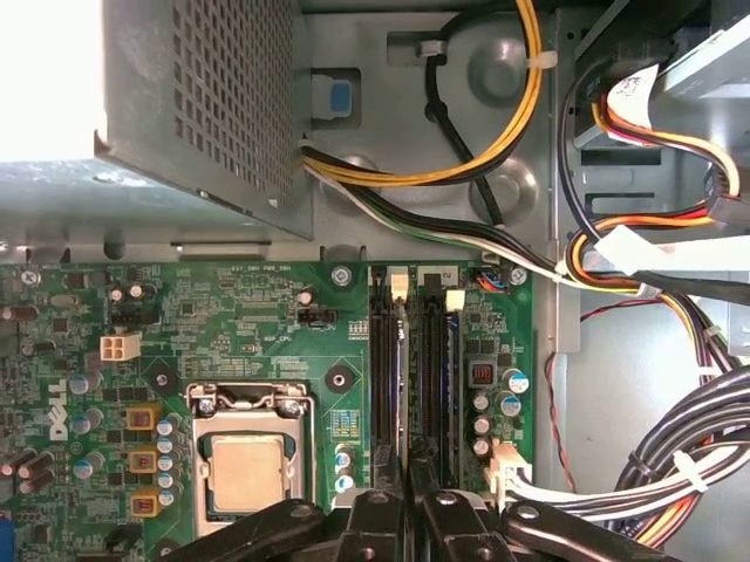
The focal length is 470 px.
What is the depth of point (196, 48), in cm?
7.8
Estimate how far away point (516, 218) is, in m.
0.20
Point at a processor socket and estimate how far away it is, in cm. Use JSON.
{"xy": [253, 427], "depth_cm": 19.0}
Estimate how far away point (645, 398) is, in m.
0.21
